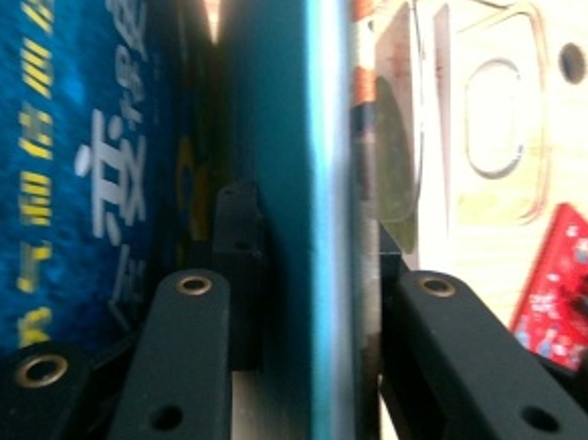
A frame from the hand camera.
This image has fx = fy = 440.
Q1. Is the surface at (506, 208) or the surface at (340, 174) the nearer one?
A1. The surface at (340, 174)

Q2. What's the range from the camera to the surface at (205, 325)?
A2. 6.4cm

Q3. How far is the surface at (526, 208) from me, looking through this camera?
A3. 50.2cm

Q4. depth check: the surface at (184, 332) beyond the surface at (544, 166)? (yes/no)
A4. No

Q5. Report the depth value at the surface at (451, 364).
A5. 6.0cm

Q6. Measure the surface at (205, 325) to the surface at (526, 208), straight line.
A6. 51.0cm

